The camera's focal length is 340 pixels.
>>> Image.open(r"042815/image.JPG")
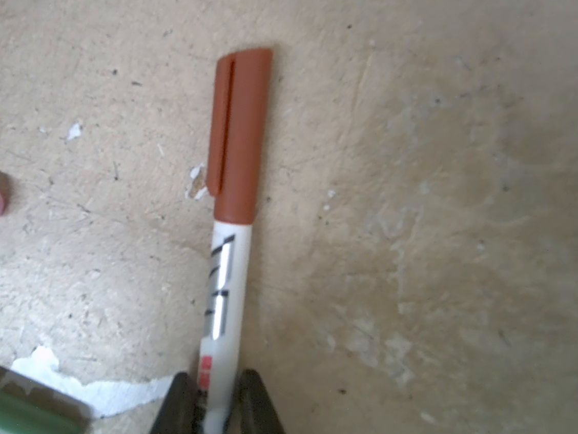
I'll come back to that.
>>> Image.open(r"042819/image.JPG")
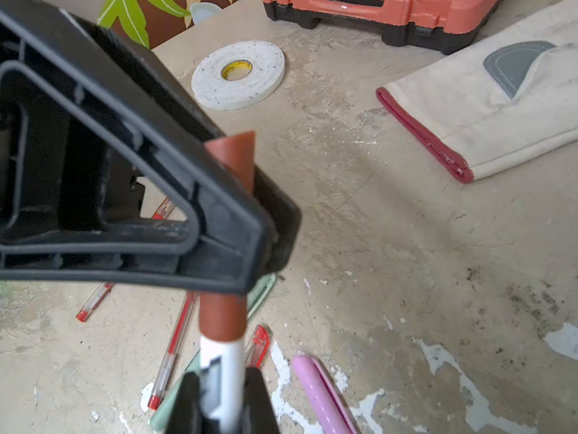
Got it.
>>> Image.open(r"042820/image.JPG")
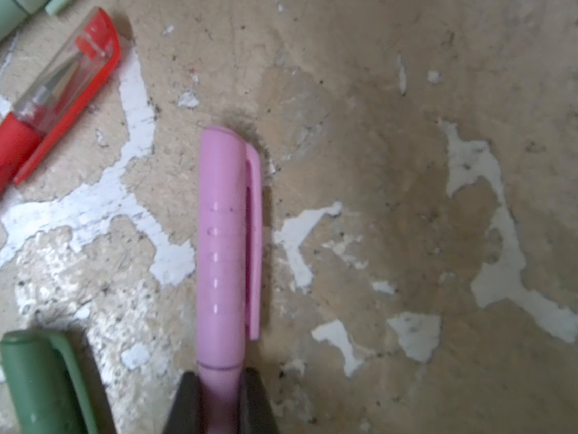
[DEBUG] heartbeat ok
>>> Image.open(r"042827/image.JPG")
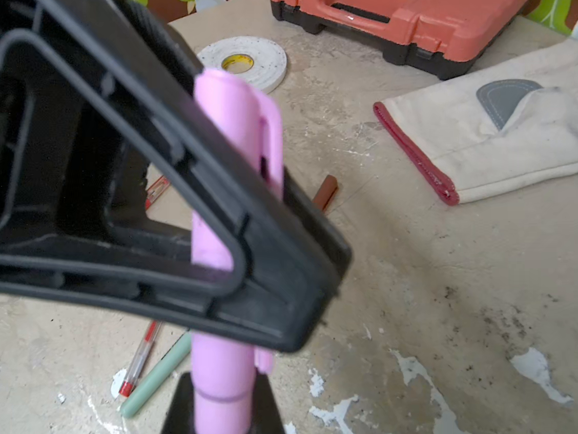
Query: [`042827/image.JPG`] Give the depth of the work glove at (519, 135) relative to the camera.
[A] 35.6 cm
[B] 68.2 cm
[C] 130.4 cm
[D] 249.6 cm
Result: A
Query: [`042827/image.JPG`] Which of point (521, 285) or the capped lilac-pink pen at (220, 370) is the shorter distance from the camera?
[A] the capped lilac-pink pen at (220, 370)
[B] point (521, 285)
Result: A
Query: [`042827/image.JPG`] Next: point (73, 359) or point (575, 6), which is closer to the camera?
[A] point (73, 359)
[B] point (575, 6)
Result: A
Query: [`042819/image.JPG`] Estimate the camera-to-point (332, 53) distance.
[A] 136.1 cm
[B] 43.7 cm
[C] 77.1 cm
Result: B
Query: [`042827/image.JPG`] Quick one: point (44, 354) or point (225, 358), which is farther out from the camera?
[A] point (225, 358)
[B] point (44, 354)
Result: B
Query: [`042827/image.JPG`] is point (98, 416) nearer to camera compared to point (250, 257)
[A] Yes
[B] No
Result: B
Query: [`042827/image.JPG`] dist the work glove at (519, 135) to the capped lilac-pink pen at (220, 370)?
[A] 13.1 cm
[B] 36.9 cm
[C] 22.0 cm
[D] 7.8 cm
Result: B
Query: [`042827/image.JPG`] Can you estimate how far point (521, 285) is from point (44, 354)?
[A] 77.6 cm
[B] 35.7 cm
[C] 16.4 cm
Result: B
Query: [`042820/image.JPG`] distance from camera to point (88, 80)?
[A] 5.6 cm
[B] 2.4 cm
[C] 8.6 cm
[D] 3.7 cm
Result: C
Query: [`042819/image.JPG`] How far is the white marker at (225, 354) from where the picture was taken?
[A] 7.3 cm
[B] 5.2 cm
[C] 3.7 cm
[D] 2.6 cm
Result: A
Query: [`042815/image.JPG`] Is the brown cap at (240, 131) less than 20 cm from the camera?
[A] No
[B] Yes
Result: B
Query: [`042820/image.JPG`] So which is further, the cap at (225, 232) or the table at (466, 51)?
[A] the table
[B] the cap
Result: A
